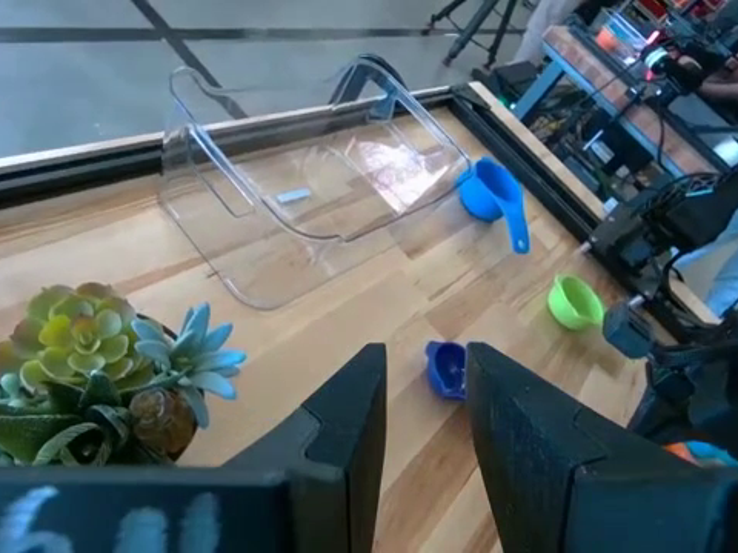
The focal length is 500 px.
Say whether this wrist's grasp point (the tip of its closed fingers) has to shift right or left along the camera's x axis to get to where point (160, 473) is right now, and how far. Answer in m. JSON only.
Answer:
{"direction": "left", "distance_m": 0.029}

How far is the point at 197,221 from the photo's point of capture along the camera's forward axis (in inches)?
16.81

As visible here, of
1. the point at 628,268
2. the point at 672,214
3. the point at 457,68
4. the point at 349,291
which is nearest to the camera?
the point at 349,291

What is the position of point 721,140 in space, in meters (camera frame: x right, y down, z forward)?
(1.187, -0.458, 1.624)

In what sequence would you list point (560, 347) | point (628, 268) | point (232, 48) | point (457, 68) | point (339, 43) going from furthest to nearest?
point (457, 68)
point (339, 43)
point (232, 48)
point (628, 268)
point (560, 347)

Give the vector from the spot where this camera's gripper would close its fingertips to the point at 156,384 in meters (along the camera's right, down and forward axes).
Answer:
(-0.109, 0.029, 0.117)

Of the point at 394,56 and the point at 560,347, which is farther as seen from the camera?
the point at 394,56

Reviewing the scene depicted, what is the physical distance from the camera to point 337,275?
0.466 meters

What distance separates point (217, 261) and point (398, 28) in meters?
3.572

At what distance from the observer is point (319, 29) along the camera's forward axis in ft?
9.490

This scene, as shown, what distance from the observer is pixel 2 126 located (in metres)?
1.457

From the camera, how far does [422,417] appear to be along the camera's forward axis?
0.413 metres

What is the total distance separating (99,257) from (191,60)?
2.035 m

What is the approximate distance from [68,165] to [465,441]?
0.385m

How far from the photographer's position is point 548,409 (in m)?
0.073

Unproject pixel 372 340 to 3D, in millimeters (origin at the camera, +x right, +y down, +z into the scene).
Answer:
(4, 56, 440)

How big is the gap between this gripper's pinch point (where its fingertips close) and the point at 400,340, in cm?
34.9

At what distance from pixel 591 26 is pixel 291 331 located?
186.7 cm

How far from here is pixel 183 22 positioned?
2.255m

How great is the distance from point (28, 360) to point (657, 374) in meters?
0.421

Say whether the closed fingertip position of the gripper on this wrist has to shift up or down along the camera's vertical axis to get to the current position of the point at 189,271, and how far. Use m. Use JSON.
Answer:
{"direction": "up", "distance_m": 0.024}

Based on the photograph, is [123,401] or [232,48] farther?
[232,48]

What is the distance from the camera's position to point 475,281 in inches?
22.13

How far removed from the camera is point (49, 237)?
35.6 cm

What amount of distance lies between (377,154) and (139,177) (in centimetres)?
29.2

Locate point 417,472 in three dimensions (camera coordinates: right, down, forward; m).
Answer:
(0.037, 0.151, 0.380)

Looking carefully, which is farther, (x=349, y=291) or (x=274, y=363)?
(x=349, y=291)
